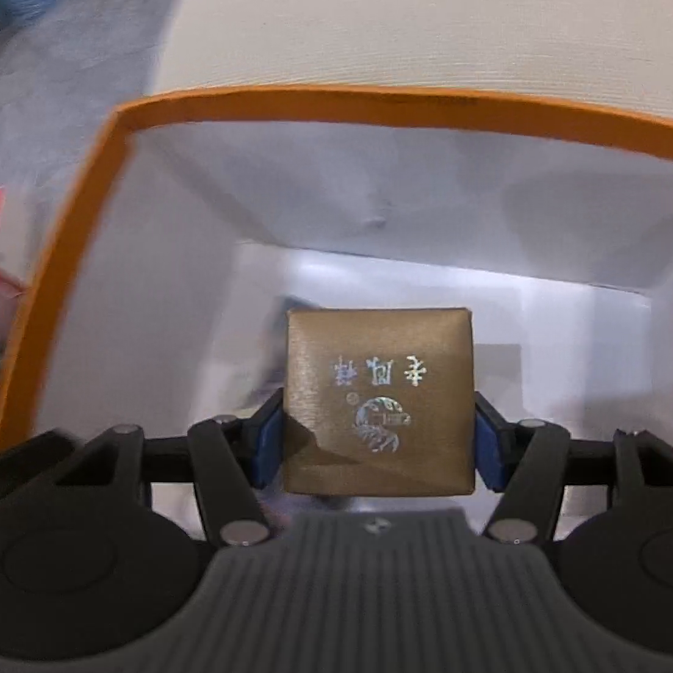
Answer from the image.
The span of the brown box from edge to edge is 0.050 metres.
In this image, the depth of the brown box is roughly 0.117 metres.
